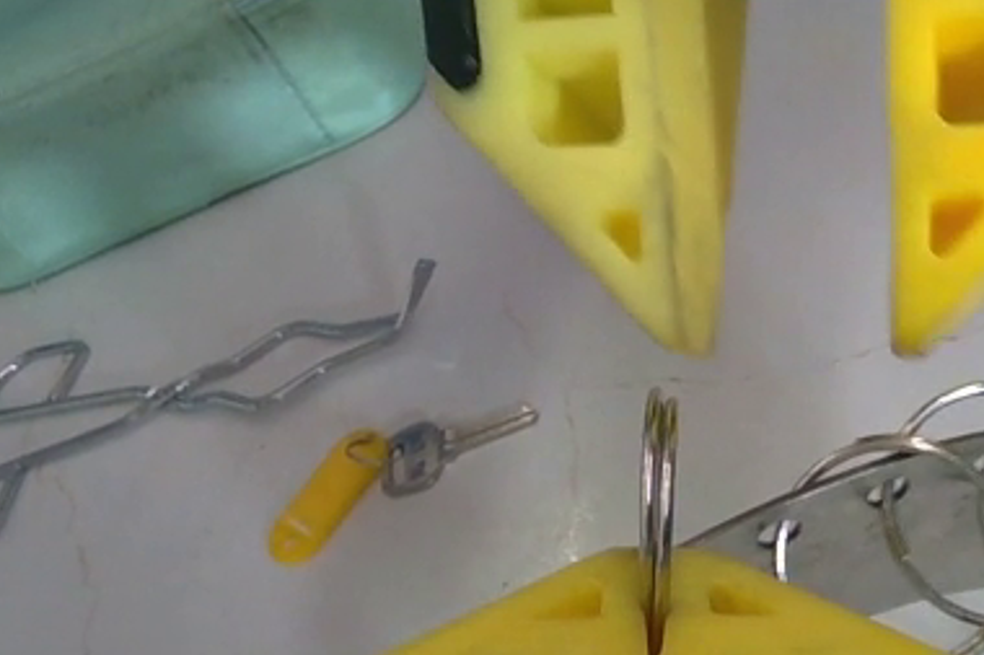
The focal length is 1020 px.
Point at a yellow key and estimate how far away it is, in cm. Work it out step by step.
Position in the image: (350, 469)
Edges: (275, 559), (379, 434)
Size in the image = √((379 - 275)² + (559 - 434)²) = 163 px
Physical size ≈ 4.9 cm
Depth = focal length × physical size / size in the image = 1020 × 4.9 / 163 = 30.7 cm
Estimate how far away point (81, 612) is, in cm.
32.6
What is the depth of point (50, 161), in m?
0.45
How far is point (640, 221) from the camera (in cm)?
10.5
